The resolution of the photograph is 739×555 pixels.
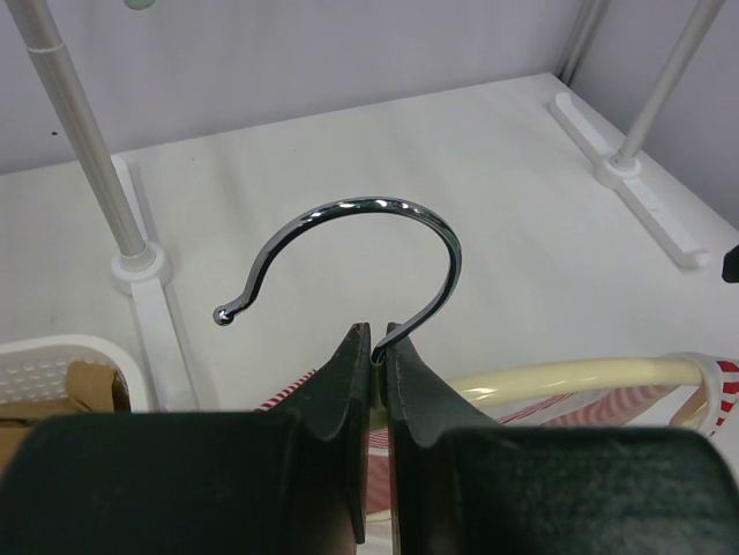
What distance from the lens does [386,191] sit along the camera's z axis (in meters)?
0.61

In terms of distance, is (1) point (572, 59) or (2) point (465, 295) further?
(1) point (572, 59)

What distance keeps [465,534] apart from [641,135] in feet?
2.31

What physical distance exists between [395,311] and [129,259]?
0.28 meters

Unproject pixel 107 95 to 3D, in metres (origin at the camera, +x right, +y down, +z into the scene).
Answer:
(-0.338, -0.231, 0.564)

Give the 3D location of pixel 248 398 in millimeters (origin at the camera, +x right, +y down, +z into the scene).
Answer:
(-120, 114, 427)

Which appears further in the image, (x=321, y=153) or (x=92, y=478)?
(x=321, y=153)

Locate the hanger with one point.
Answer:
(577, 372)

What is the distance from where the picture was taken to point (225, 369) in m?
0.44

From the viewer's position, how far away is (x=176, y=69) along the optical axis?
576mm

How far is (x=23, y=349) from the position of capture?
0.35 metres

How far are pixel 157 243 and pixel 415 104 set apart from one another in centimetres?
45.8

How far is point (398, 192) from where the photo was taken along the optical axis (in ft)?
2.01

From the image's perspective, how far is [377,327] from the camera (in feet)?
1.58

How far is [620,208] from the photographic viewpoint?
62.9 centimetres

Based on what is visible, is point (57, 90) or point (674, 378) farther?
point (57, 90)

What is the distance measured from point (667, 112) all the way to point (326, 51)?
0.54 meters

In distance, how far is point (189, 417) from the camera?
3.5cm
